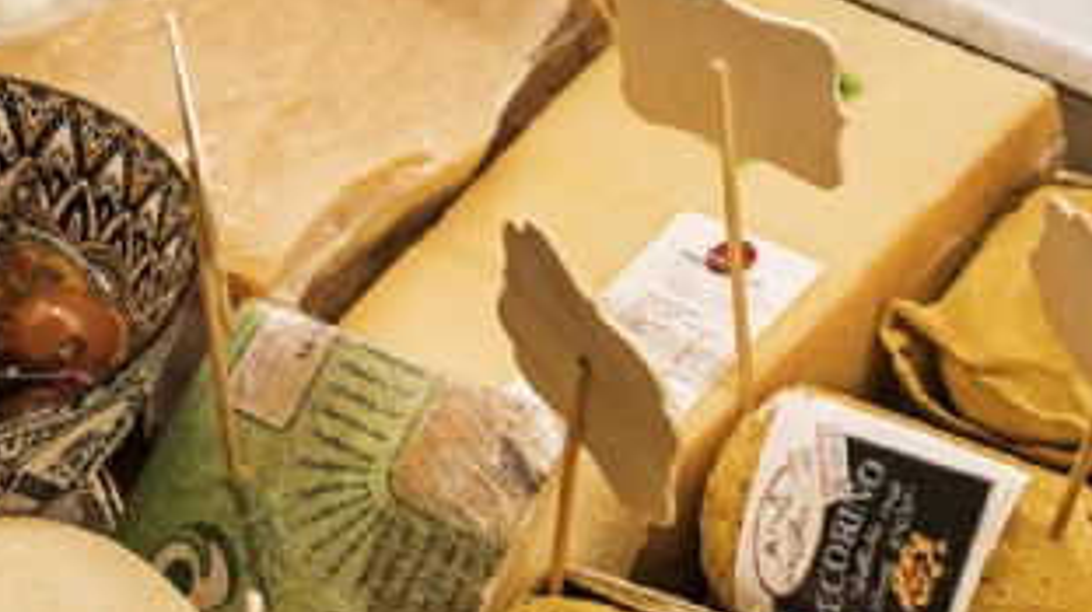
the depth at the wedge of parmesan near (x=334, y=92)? 140.0 centimeters
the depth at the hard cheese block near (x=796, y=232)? 131.5 centimeters
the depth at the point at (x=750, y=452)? 123.1 centimeters
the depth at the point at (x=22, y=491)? 122.4 centimeters
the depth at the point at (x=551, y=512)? 122.9 centimeters
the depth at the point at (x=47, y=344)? 124.6 centimeters
